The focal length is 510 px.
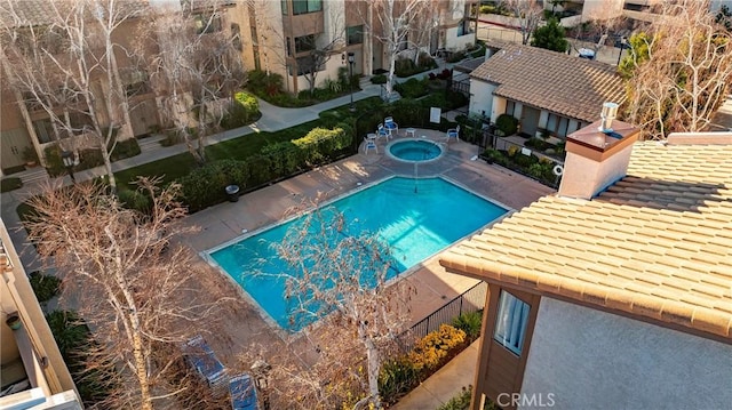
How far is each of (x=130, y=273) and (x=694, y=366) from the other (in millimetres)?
12643

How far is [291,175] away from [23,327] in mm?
17095

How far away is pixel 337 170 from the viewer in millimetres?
27109

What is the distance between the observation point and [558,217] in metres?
9.91

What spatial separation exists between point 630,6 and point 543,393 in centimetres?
5589

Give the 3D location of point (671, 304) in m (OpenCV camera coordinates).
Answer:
(3.99, 1.30, 6.72)

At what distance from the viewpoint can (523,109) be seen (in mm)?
29609

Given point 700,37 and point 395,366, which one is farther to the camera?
point 700,37

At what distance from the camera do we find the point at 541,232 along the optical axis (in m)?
9.41

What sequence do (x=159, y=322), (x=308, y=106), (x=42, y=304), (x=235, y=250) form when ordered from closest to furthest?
(x=159, y=322)
(x=42, y=304)
(x=235, y=250)
(x=308, y=106)

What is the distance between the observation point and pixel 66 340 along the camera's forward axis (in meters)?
14.9

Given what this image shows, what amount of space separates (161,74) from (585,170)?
72.9 feet

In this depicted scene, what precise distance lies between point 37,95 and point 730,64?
93.7 feet

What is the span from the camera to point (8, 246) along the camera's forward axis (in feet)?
35.6

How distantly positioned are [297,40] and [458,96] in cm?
1148

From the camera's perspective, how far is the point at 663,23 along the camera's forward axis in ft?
77.4

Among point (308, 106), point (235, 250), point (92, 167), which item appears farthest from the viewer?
point (308, 106)

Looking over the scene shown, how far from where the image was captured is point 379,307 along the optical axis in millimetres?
11453

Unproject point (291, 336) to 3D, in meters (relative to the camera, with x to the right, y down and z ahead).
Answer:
(-2.39, 4.19, 16.41)

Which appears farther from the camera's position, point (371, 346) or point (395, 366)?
point (395, 366)

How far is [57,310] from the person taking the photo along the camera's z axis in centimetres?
1730

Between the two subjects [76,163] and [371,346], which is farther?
[76,163]

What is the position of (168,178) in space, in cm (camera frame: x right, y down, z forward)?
(-983, -131, 2566)
